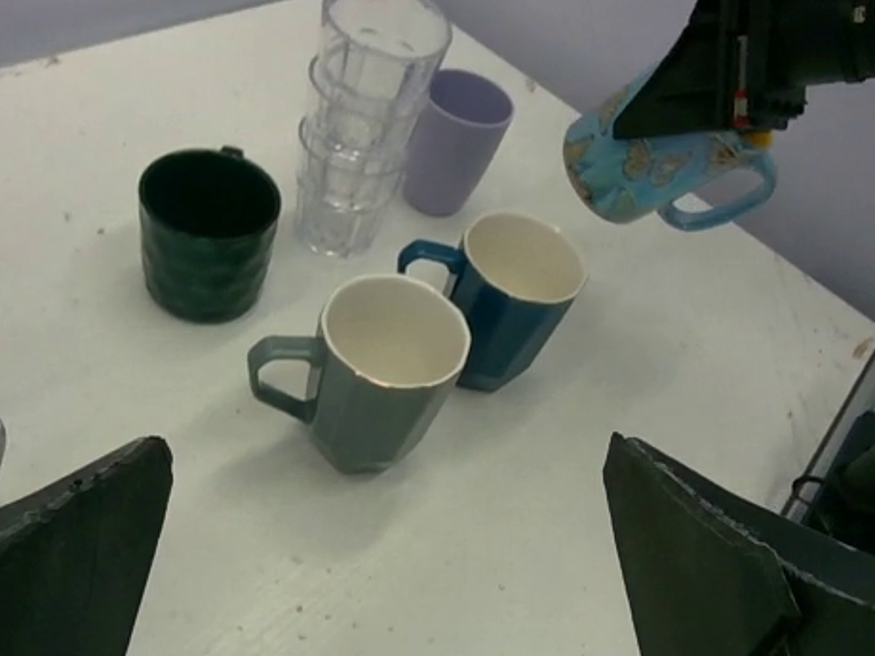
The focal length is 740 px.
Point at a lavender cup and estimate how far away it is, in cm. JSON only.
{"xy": [470, 109], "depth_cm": 62.2}
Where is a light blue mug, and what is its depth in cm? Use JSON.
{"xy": [630, 179], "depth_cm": 48.9}
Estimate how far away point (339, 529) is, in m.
0.445
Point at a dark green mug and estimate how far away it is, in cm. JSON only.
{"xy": [208, 204], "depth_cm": 51.8}
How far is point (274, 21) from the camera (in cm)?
78.1
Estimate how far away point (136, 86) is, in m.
0.651
